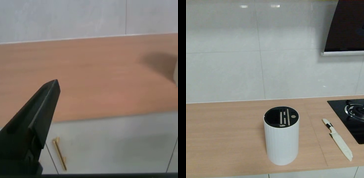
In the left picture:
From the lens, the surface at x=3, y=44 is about 0.882 m away.
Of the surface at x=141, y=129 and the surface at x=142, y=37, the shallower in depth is the surface at x=141, y=129.
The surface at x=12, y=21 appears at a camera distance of 0.841 m.
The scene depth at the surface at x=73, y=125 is 0.408 m.
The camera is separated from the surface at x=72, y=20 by 0.838 m.
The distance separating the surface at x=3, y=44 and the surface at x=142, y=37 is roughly 0.713 m.
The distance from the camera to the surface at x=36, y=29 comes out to 0.862 m.
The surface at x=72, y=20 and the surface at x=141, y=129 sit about 0.651 m from each other.
